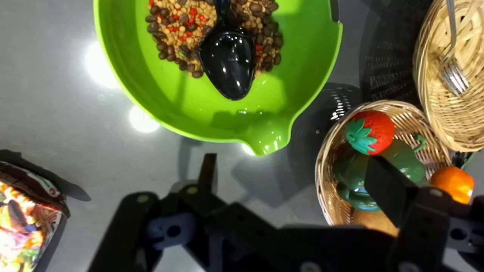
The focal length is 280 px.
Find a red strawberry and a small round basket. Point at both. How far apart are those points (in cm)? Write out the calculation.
Red strawberry: pixel (370, 127), depth ≈ 27.0 cm
Small round basket: pixel (454, 112), depth ≈ 34.6 cm
Gap in the image plane ≈ 14.1 cm
Depth gap = 34.6 - 27.0 = 7.6 cm
Total distance = sqrt(gap in the image plane^2 + depth gap^2) = sqrt(14.1^2 + 7.6^2) = 16.0 cm
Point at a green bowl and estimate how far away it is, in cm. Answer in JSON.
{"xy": [180, 99], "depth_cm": 27.6}
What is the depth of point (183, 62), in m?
0.283
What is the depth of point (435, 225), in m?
0.088
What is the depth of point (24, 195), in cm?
25.1
